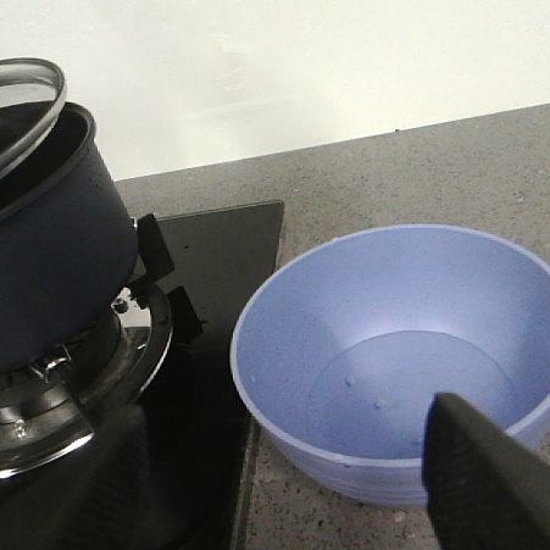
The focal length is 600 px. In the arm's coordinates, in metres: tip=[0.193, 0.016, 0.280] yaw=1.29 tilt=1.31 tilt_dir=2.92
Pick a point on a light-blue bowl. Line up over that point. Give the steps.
Light-blue bowl: at (387, 317)
Spot straight below the gripper: below the picture
Error right in the picture ≈ 0.028 m
Error up in the picture ≈ 0.180 m
Picture right, in the arm's axes = (cos(yaw), sin(yaw)) = (cos(1.29), sin(1.29)) = (0.277, 0.961)
Picture up, in the arm's axes = (-sin(yaw), cos(yaw)) = (-0.961, 0.277)
Move = error right * picture right + error up * picture up = 0.028 * (0.277, 0.961) + 0.180 * (-0.961, 0.277) = (-0.165, 0.077) m
Target = tip + move = (0.193, 0.016) + (-0.165, 0.077) = (0.028, 0.093) m
Length of the move = sqrt((-0.165)^2 + 0.077^2) = 0.182 m
Lined up already (within 0.02 m)? 0.182 >= 0.02, so no
